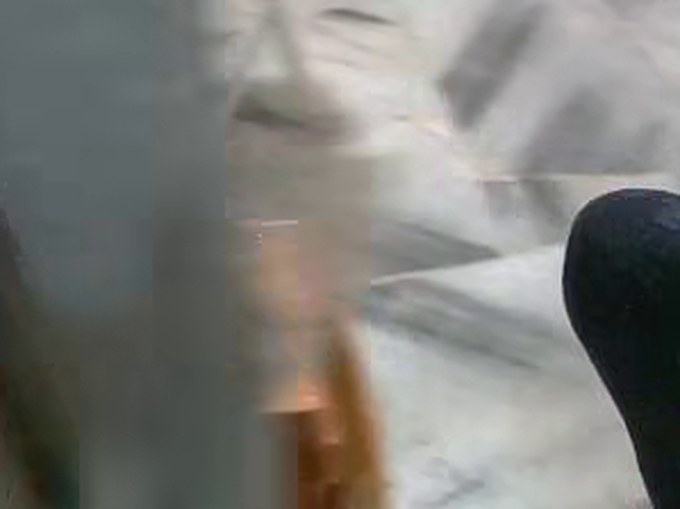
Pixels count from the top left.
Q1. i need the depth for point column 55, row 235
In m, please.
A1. 0.110

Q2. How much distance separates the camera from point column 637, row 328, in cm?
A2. 9.3

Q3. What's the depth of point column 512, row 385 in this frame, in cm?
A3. 100.2

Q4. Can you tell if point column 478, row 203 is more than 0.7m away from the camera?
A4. Yes.

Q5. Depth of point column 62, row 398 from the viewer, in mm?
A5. 123

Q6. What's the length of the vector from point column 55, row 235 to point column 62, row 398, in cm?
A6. 2.6

